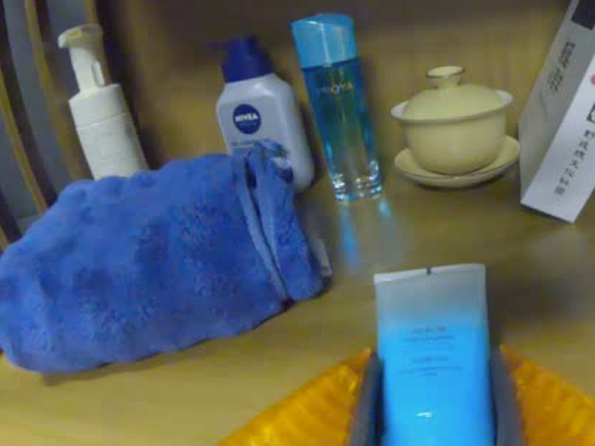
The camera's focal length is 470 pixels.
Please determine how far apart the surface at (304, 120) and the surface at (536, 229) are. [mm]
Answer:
220 mm
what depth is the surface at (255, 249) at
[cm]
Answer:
21.4 cm
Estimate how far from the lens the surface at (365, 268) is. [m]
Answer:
0.254 m
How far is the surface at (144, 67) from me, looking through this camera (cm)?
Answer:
40.6 cm
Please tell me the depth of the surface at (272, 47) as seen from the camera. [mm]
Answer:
376 mm
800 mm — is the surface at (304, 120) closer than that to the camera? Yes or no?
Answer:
Yes
